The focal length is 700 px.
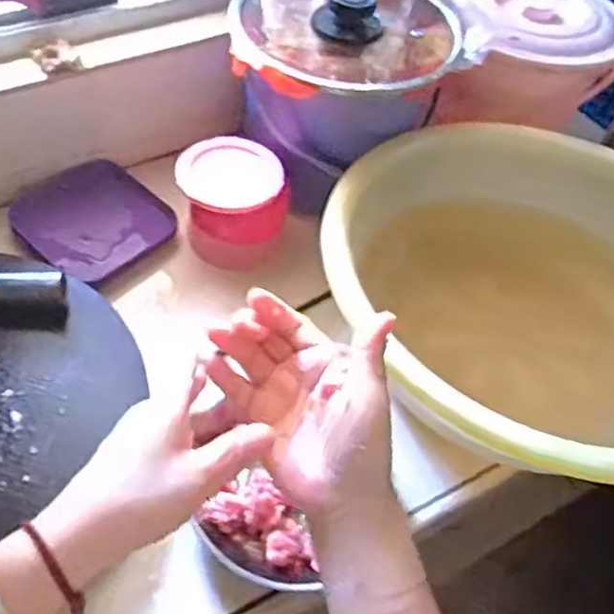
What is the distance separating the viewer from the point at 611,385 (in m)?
0.710

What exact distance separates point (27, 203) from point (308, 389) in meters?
0.455

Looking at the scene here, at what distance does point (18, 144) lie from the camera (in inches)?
26.91

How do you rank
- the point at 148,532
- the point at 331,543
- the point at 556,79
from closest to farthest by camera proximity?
1. the point at 148,532
2. the point at 331,543
3. the point at 556,79

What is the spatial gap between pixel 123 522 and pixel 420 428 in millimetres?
363

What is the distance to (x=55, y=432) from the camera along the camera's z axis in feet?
1.787

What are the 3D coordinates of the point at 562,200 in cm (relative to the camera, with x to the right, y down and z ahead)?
(23.7, -10.6, 71.7)

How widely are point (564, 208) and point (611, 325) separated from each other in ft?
0.381

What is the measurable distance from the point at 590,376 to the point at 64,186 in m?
0.563

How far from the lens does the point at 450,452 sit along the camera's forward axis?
25.55 inches

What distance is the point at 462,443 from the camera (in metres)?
0.644

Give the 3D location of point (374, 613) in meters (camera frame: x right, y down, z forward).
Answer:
(0.030, 0.157, 0.390)

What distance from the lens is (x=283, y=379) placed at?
44.7cm

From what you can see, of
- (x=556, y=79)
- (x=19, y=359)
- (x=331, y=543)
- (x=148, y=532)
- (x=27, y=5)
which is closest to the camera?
(x=148, y=532)

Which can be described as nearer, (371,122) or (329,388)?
(329,388)

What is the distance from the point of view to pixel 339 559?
1.332 feet

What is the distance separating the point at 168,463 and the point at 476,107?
56.8 centimetres

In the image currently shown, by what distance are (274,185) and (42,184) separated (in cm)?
26.9

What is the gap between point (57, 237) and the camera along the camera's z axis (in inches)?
28.40

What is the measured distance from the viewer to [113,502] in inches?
13.43

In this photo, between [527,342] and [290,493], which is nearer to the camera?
[290,493]

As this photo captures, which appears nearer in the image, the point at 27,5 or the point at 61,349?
the point at 61,349

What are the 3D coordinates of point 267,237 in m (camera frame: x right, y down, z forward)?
(-0.046, -0.076, 0.747)
